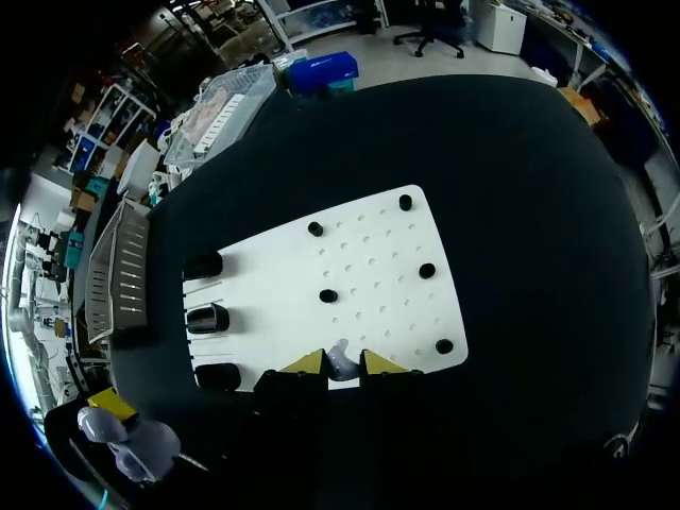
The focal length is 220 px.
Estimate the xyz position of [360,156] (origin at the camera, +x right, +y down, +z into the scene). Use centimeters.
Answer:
(1.7, -11.5, 21.3)

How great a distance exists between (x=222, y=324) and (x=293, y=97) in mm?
1195

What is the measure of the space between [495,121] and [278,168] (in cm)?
27.2

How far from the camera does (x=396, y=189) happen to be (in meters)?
0.19

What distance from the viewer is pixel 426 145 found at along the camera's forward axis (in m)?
0.20

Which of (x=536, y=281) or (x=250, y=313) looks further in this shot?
(x=250, y=313)

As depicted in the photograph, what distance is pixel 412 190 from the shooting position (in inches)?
7.26

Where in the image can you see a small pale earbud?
[340,368]

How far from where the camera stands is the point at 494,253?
0.16m

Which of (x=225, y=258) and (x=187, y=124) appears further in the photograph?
(x=187, y=124)

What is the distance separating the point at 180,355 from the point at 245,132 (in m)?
0.54

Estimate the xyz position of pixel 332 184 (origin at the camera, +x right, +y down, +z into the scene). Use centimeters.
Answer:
(-1.3, -8.3, 21.4)

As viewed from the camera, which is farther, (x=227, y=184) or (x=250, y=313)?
(x=227, y=184)

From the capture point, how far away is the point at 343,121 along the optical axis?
0.755 feet

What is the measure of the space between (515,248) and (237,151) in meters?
0.37

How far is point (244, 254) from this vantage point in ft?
0.71

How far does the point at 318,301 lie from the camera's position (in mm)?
188

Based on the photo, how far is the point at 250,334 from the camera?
0.656 ft
